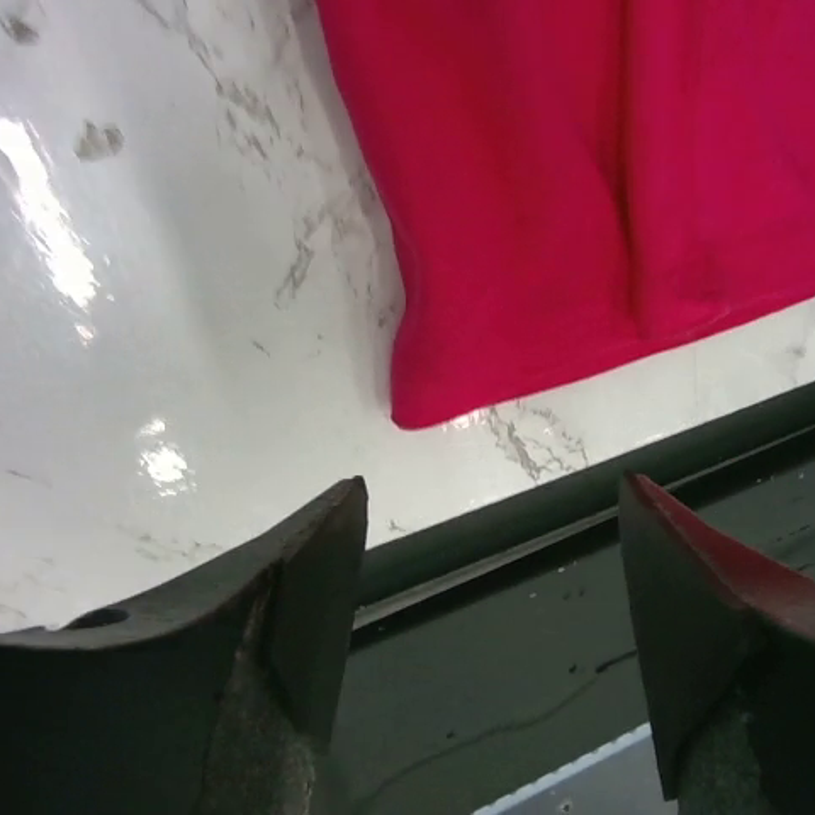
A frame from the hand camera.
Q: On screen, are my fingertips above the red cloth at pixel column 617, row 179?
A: no
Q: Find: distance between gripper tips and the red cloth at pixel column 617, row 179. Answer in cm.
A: 10.9 cm
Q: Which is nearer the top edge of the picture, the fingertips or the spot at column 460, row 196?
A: the spot at column 460, row 196
